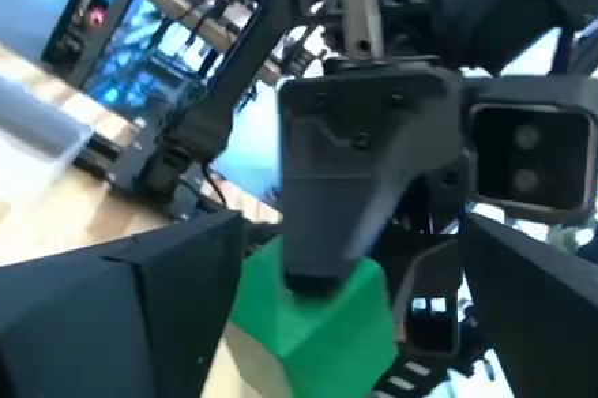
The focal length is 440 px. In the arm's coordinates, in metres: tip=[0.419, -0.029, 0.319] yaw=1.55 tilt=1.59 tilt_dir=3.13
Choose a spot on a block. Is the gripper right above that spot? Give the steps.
Block: pixel (319, 315)
Spot straight below the gripper: (350, 233)
Offset right in the image ~ -0.001 m
Offset up in the image ~ -0.019 m
Image right, in the arm's axes = (cos(yaw), sin(yaw)) = (cos(1.55), sin(1.55)) = (0.021, 1.000)
Image up, in the arm's axes = (-sin(yaw), cos(yaw)) = (-1.000, 0.021)
Move = offset right * image right + offset up * image up = -0.001 * (0.021, 1.000) + (-0.019) * (-1.000, 0.021) = (0.019, -0.001) m
Goal = tip + move = (0.419, -0.029) + (0.019, -0.001) = (0.438, -0.030) m
Length of the move = sqrt(0.019**2 + (-0.001)**2) = 0.019 m
Lined up (within 0.02 m)? 0.019 < 0.02, so yes
